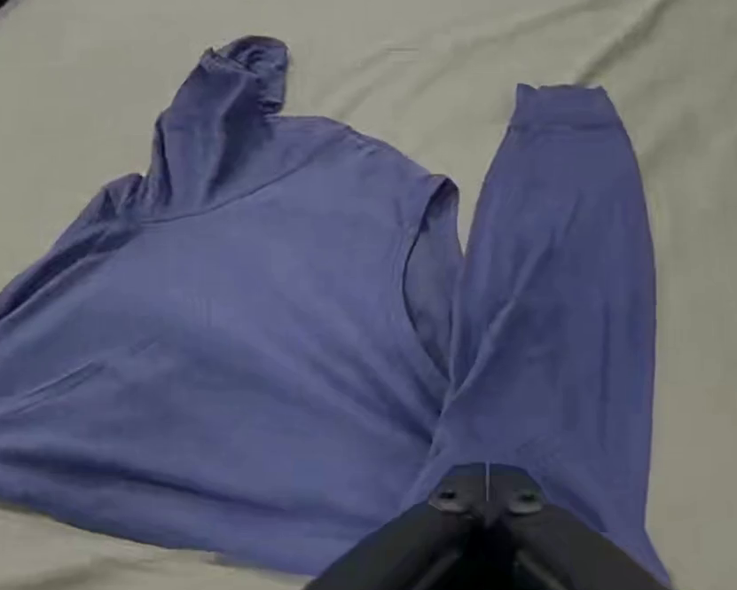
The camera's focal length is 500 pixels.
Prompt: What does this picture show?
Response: A bluish-purple garment with a high neck lies spread out on a pale, wrinkled fabric surface, with a dark gripper at the bottom edge.

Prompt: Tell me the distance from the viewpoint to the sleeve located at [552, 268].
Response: 29.2 centimeters

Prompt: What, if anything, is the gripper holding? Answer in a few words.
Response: Nothing that can be seen

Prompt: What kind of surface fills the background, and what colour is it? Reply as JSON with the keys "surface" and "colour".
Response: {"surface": "wrinkled fabric, like a sheet", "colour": "beige"}

